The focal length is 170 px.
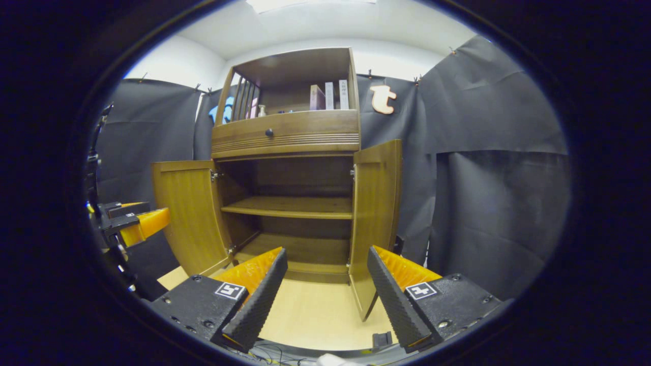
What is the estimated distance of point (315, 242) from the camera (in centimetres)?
80.2

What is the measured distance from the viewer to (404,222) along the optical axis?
0.94m

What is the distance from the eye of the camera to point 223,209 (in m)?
0.56

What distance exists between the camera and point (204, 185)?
0.47m

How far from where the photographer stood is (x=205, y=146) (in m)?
0.95

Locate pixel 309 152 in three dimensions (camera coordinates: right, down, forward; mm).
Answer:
(-49, -119, 474)

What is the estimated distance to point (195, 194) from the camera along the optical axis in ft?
1.39

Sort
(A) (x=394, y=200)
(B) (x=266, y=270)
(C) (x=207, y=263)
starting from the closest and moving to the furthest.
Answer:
(B) (x=266, y=270) < (A) (x=394, y=200) < (C) (x=207, y=263)

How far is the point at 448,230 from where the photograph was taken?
71.7cm

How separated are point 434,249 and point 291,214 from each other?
0.95 m

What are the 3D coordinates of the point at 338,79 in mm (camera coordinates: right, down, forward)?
(69, -685, 719)

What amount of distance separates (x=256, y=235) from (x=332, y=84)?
100.5 cm

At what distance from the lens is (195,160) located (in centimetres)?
41.8

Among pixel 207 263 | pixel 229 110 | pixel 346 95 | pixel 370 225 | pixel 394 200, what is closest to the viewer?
pixel 394 200

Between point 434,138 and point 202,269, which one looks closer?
point 202,269

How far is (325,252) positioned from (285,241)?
0.788ft

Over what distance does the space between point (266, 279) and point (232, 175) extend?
68.7 centimetres

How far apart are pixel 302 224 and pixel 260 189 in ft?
1.05

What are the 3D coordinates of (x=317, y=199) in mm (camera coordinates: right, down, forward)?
(-41, 64, 728)

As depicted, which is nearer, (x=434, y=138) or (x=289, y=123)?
(x=289, y=123)

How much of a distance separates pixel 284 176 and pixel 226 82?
0.64 meters

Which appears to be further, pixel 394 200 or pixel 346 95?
pixel 346 95

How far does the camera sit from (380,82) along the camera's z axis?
938 millimetres
